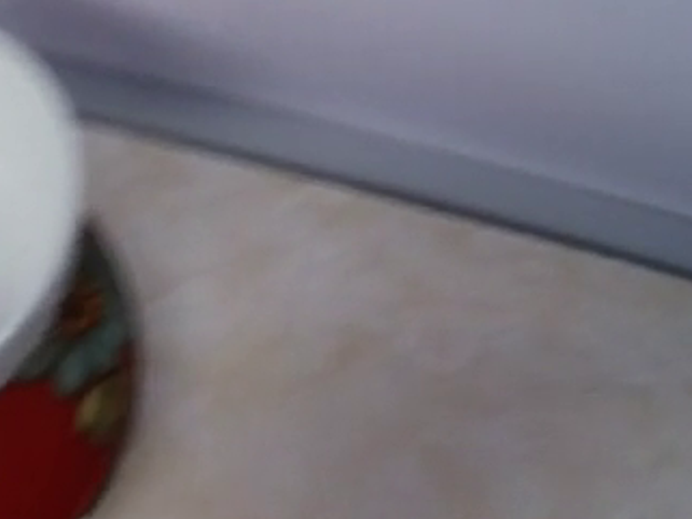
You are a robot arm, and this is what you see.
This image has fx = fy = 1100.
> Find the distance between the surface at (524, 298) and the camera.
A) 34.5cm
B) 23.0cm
A
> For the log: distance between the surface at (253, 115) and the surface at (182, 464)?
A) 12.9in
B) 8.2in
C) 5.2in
C
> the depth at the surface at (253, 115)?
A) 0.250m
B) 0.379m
B
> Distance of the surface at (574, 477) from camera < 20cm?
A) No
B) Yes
A
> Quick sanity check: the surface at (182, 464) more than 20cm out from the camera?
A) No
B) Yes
B
